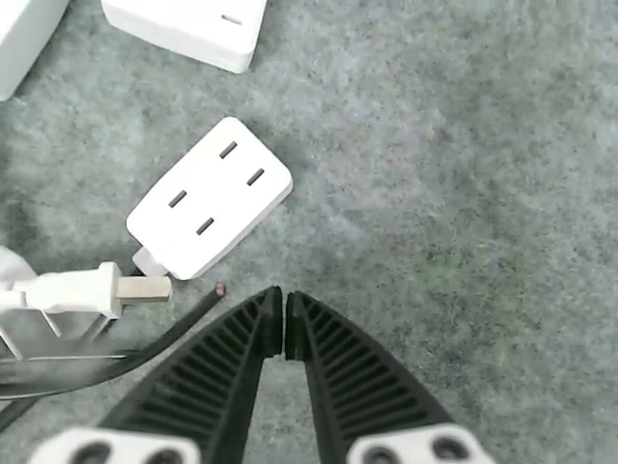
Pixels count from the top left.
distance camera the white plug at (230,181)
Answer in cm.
14.0
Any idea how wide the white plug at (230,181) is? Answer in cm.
3.2
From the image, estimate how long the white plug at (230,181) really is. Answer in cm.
5.8
